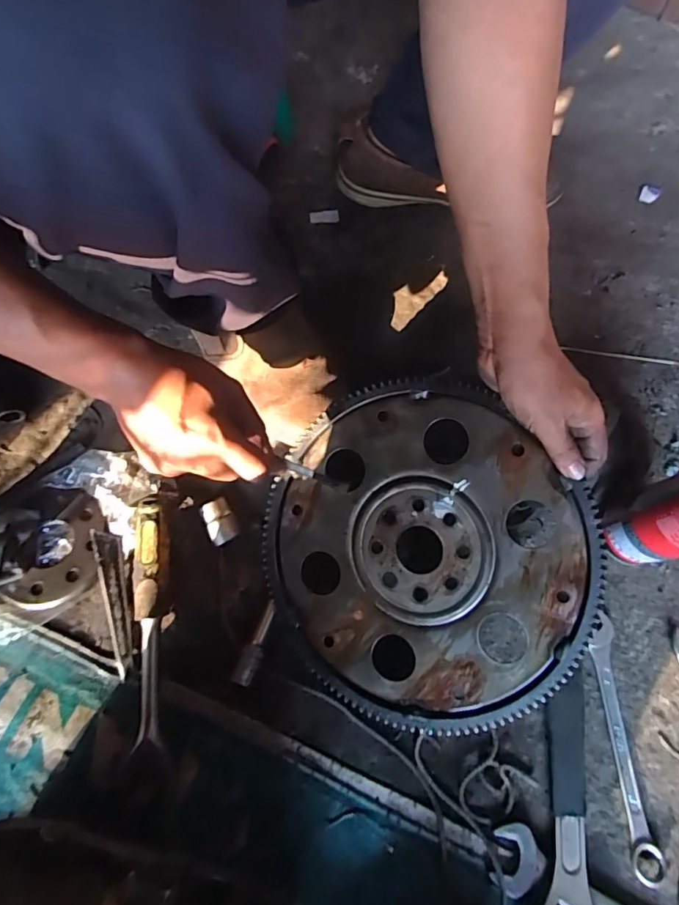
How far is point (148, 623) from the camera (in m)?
0.41
